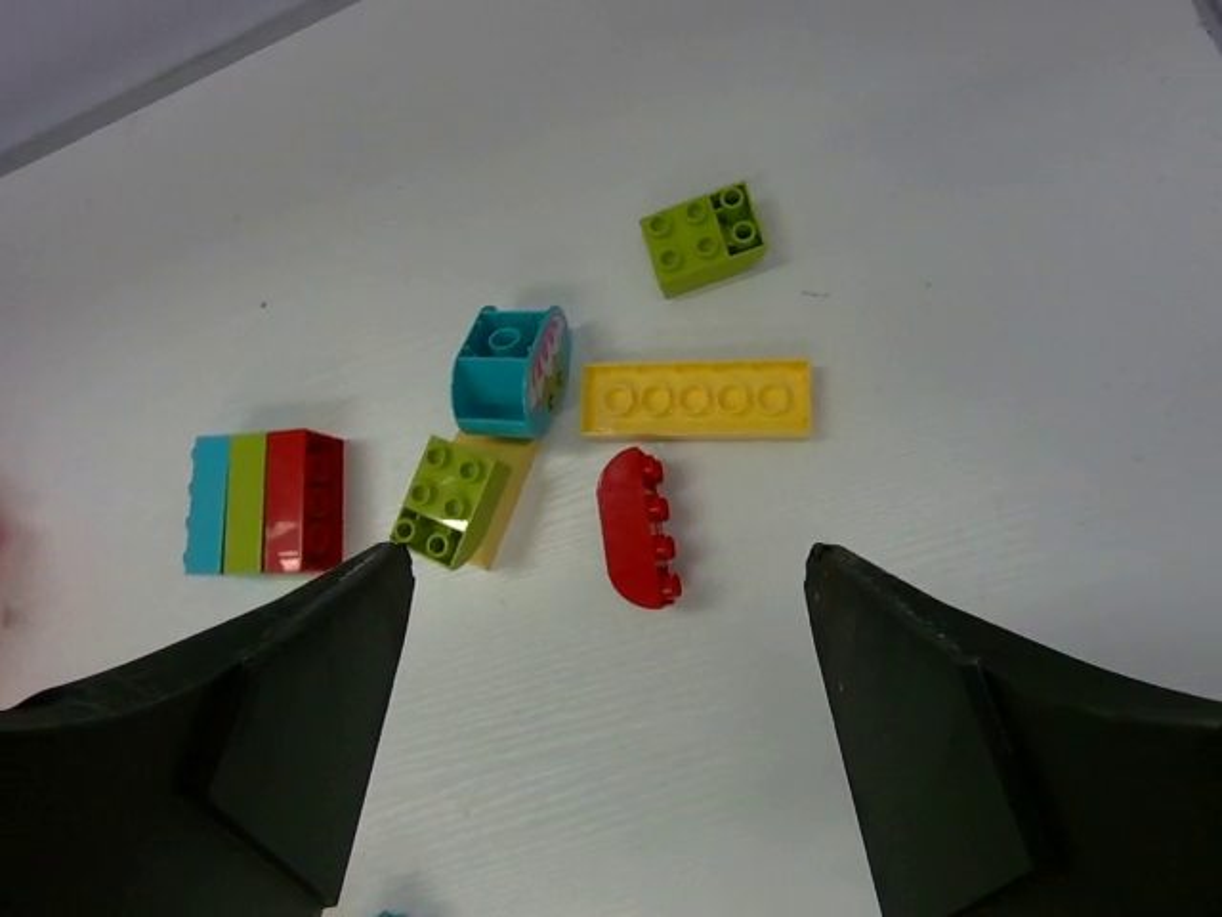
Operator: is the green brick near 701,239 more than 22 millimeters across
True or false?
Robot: true
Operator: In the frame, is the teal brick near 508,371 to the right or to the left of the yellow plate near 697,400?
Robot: left
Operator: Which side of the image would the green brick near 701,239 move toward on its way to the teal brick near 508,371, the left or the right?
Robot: left
